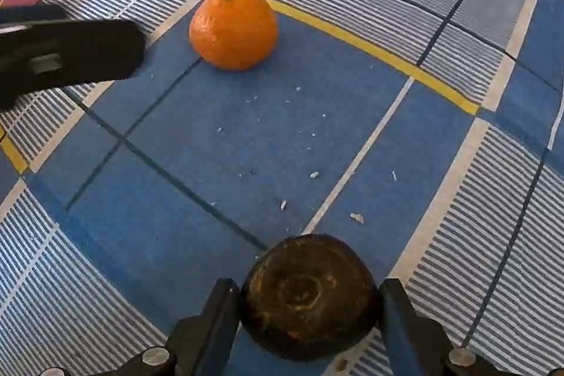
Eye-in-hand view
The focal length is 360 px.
To grasp the dark round fruit, what opening width is needed? Answer: 4.4 centimeters
